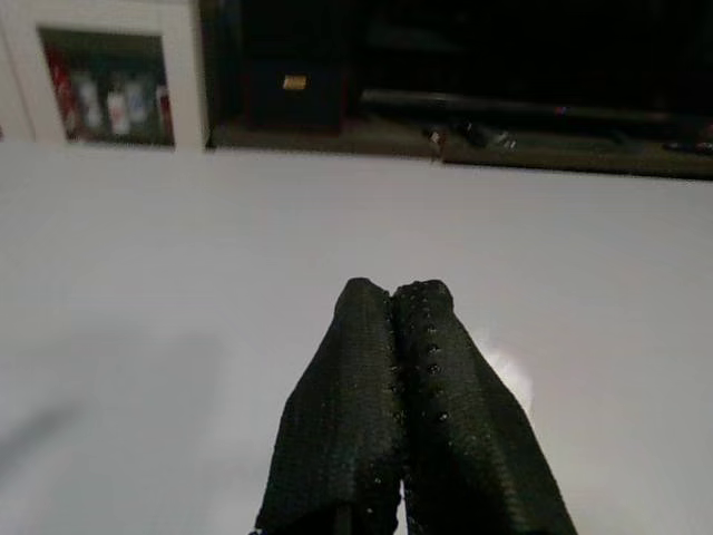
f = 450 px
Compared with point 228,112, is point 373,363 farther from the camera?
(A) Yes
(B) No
(B) No
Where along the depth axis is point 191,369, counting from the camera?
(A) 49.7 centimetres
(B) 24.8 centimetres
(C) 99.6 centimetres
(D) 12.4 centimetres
(B) 24.8 centimetres
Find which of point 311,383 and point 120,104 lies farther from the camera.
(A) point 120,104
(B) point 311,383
(A) point 120,104
